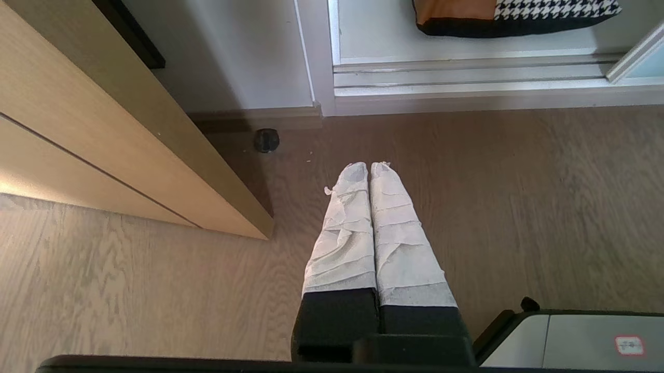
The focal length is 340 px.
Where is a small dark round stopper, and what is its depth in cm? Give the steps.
Position in the image: (267, 140)
Opposite edges: (253, 140), (279, 140)
Apparent span = 279 - 253 = 26 px
Actual span ~ 6.3 cm
Distance from the camera = focal length * actual span / apparent span = 340 * 6.3 / 26 = 82.4 cm
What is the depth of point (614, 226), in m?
0.727
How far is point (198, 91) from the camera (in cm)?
70.9
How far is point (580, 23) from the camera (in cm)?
72.2
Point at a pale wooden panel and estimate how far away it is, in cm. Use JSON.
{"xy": [103, 155], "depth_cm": 36.8}
